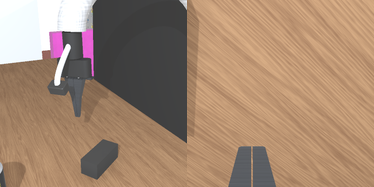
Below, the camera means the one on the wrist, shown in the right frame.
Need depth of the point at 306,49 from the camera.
around 198 millimeters
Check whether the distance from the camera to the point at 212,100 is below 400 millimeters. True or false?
true
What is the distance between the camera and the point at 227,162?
around 238 millimeters
